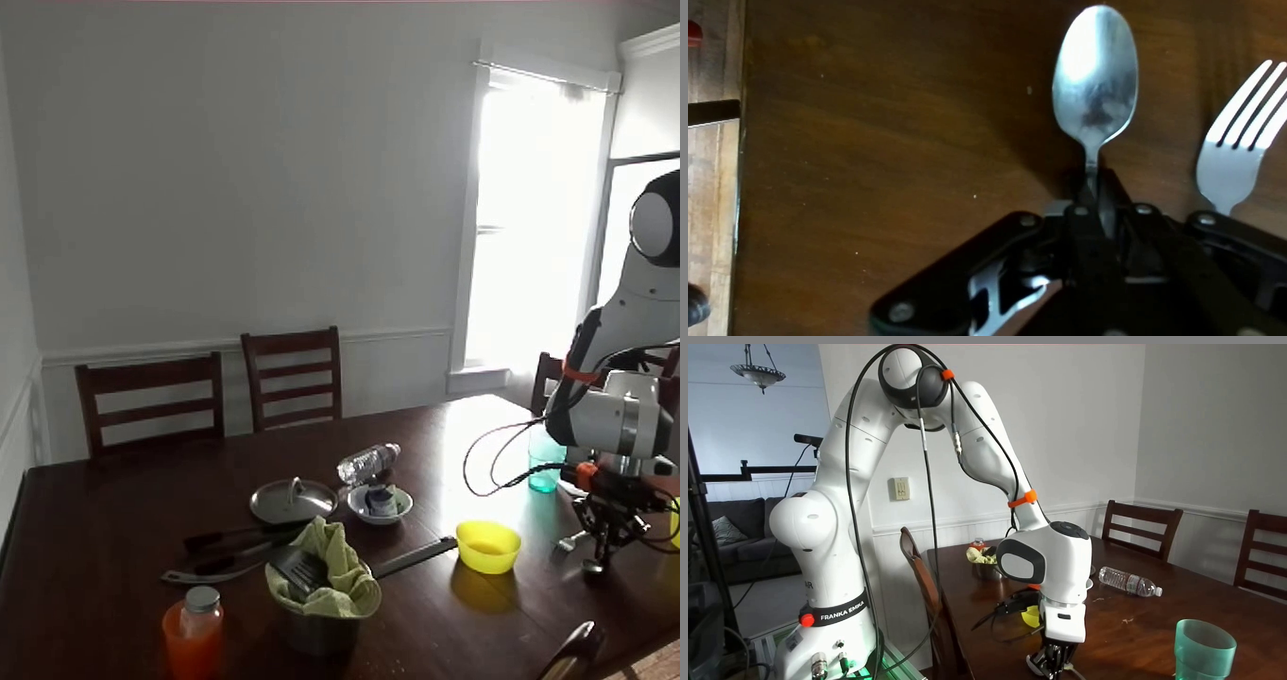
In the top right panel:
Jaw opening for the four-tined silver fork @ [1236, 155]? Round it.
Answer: 1 inch.
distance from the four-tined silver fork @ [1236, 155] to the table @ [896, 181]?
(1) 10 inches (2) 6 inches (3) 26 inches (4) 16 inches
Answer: 2
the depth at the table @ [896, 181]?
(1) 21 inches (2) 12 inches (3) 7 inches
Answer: 3
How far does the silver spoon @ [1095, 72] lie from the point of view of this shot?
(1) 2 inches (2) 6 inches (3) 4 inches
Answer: 2
